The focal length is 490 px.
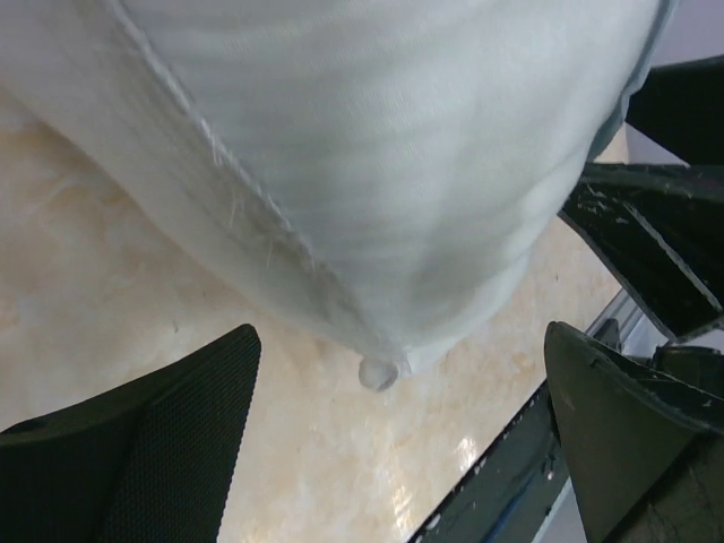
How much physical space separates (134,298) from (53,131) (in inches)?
2.52

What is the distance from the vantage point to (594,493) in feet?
0.35

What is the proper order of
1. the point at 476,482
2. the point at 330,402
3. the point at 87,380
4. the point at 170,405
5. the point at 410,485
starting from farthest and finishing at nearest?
the point at 476,482, the point at 410,485, the point at 330,402, the point at 87,380, the point at 170,405

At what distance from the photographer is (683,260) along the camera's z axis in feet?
0.52

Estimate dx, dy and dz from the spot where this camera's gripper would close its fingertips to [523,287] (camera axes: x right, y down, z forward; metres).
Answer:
(0.131, -0.005, 0.275)

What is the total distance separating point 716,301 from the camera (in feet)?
0.50

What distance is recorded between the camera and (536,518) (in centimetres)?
43.7

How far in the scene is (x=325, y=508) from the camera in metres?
0.27

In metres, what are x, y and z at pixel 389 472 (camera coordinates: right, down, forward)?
(0.018, 0.124, 0.302)

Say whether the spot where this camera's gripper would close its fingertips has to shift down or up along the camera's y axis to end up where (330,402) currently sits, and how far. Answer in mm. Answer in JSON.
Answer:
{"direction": "down", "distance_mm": 52}

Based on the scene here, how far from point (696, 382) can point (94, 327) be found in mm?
470

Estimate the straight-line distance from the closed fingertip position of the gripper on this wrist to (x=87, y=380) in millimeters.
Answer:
118

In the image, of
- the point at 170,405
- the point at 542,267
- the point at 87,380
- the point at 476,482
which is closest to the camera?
the point at 170,405

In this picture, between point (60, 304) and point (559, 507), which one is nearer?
point (60, 304)

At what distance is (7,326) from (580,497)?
180mm

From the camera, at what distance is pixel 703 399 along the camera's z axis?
8.4 cm

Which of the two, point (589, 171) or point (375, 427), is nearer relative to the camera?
point (589, 171)

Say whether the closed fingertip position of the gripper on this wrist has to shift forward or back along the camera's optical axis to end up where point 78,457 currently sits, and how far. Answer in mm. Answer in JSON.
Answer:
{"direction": "back", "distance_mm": 80}

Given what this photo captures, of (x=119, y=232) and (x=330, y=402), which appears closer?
(x=119, y=232)

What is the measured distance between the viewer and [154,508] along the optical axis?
0.09 metres

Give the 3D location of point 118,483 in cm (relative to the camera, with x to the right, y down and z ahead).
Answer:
(-3.7, 3.2, 7.7)

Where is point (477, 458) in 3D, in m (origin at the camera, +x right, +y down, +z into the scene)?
(0.091, 0.146, 0.373)

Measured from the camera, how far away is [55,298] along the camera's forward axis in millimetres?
177

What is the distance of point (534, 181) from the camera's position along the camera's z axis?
0.12 meters

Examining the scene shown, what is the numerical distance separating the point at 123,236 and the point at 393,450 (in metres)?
0.20

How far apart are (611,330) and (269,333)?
48.9 cm

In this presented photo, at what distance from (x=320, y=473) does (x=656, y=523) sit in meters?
0.21
